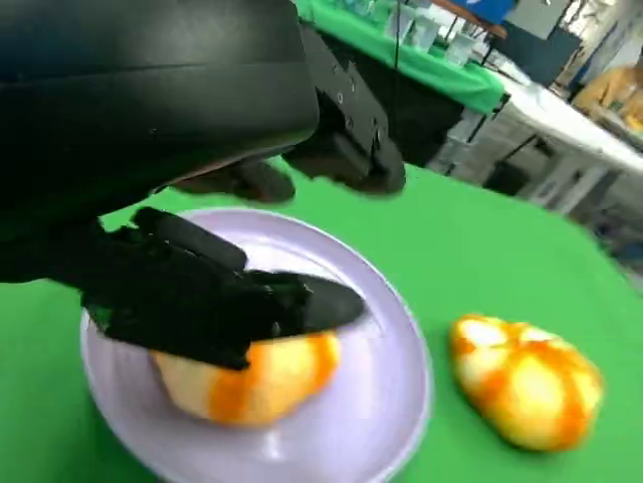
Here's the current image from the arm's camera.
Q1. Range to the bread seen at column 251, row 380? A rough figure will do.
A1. 0.18 meters

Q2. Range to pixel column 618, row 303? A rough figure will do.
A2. 0.46 meters

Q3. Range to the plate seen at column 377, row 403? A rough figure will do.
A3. 0.23 meters

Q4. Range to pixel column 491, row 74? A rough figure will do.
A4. 0.87 meters

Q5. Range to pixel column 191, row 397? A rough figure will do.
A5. 0.18 meters

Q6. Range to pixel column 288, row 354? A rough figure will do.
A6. 0.20 meters

